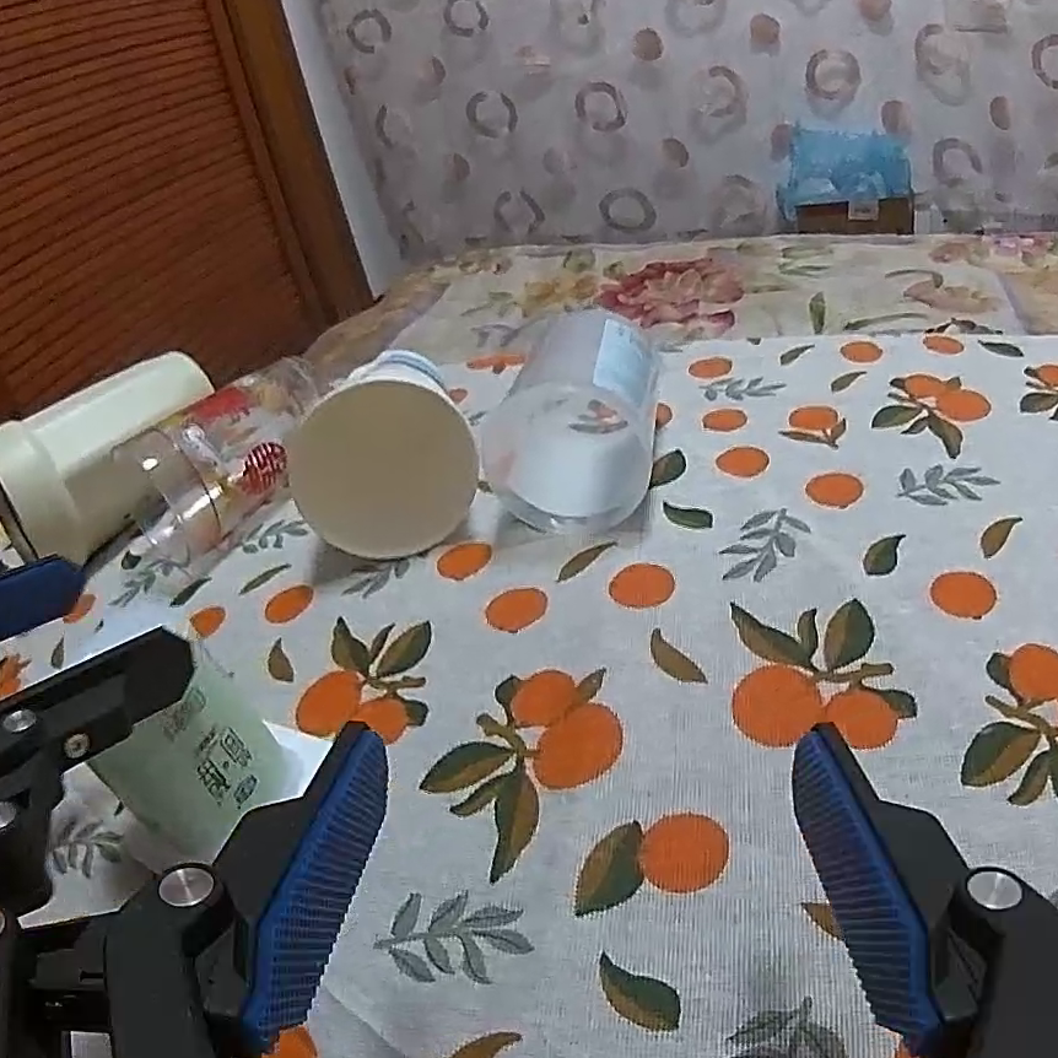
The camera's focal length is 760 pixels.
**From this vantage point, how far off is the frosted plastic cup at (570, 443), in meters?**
Somewhere near 0.258 m.

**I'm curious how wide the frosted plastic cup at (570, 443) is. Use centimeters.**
My estimate is 5.6 cm.

